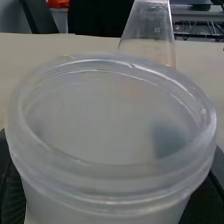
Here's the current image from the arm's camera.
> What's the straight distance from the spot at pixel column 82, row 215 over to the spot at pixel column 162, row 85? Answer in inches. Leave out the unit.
1.7
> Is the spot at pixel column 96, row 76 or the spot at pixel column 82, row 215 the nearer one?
spot at pixel column 82, row 215
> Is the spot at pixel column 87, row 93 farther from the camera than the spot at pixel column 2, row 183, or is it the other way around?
spot at pixel column 87, row 93
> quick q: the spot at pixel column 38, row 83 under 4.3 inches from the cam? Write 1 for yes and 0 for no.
1
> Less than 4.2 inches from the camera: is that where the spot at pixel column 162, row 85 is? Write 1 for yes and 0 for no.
1
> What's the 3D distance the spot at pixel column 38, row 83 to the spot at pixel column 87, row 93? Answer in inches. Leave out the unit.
0.6
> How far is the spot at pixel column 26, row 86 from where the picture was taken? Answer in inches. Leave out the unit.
3.0
